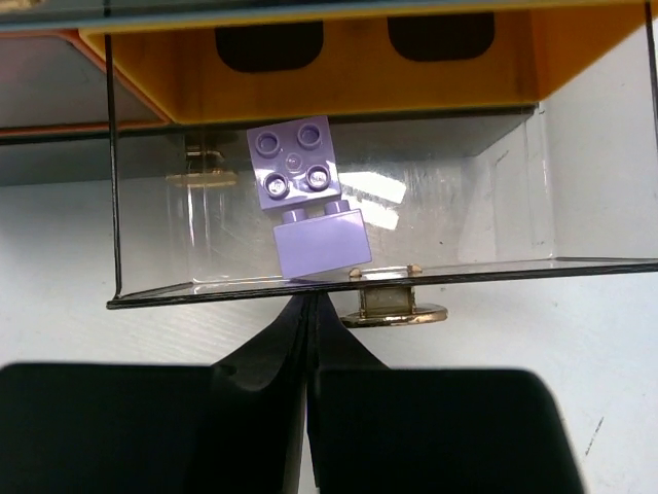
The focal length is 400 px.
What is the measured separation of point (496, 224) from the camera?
258 millimetres

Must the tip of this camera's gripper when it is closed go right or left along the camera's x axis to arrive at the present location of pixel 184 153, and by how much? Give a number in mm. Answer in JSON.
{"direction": "left", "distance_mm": 68}

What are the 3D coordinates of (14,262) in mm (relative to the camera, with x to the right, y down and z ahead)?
(-202, 6, 255)

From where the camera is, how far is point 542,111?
0.180 m

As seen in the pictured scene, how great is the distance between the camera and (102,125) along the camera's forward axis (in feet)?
0.565

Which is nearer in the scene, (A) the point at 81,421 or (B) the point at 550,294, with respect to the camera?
(A) the point at 81,421

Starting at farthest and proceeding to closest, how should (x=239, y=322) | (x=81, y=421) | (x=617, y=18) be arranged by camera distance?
(x=239, y=322) → (x=617, y=18) → (x=81, y=421)

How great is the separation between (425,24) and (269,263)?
0.156 meters

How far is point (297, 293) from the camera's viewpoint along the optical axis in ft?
0.438

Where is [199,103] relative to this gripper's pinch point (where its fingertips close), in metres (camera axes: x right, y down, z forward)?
(-0.050, -0.081, 0.024)

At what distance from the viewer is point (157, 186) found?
25.7 centimetres

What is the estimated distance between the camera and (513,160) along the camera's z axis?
10.21 inches

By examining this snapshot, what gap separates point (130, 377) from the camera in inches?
1.30

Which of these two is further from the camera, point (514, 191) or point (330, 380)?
point (514, 191)

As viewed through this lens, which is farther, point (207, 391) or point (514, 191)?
point (514, 191)

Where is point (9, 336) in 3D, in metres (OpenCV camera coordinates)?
(-0.204, 0.053, 0.254)

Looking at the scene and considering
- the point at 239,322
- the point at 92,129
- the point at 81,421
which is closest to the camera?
the point at 81,421

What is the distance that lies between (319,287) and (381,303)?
25 millimetres

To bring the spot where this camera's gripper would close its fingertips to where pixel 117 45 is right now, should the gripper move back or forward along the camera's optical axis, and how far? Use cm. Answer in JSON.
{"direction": "back", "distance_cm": 3.1}

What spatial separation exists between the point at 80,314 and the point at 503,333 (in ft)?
0.885

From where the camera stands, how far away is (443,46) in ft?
0.574

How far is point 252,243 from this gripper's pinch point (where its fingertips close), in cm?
11.7

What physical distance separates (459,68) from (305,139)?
0.080 m

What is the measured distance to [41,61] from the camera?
119 mm

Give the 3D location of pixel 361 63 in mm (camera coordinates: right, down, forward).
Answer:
(14, -83, 175)

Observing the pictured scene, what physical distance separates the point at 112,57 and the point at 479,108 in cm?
14.5

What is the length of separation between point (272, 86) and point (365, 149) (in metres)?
0.074
